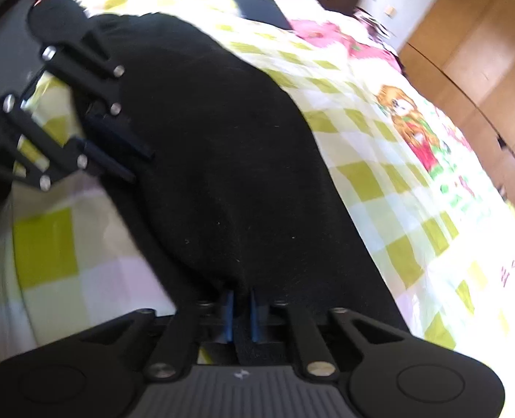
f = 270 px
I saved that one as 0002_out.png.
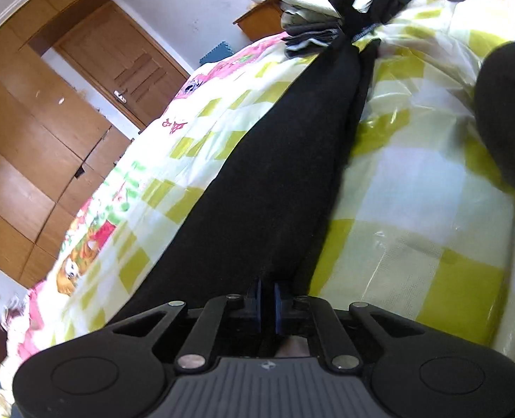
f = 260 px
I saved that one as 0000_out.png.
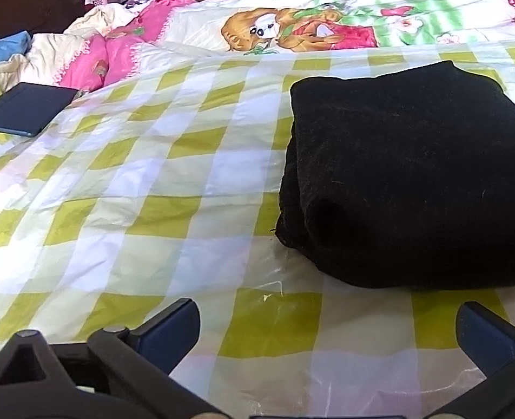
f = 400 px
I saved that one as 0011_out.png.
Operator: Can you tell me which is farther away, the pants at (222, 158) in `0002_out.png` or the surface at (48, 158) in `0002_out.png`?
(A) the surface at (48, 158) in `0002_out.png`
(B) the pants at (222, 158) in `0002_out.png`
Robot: (B)
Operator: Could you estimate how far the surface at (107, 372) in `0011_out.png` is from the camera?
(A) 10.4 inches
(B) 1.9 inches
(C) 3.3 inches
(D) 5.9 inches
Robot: (C)
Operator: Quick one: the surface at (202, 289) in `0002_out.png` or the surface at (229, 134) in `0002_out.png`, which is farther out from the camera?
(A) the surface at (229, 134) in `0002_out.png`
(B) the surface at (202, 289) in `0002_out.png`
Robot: (A)
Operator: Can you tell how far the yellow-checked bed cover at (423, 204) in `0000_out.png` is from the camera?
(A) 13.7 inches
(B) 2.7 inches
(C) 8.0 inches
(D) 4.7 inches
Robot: (D)
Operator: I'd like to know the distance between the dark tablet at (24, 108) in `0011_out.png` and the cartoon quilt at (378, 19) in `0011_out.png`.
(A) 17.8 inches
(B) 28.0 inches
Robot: (B)
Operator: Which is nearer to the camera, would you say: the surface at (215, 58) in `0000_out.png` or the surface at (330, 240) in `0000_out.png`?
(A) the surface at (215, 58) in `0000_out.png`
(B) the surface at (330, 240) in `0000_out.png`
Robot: (B)
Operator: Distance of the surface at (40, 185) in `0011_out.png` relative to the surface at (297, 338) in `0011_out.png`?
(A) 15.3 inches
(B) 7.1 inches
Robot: (A)
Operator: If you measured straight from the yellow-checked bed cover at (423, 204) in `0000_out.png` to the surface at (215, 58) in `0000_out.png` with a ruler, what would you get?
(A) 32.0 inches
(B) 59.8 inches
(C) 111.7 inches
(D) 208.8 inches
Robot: (C)
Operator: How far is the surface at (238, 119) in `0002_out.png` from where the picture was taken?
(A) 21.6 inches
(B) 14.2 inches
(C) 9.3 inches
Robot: (C)
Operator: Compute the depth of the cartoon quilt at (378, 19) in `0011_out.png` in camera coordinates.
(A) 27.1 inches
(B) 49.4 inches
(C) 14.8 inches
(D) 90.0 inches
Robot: (A)
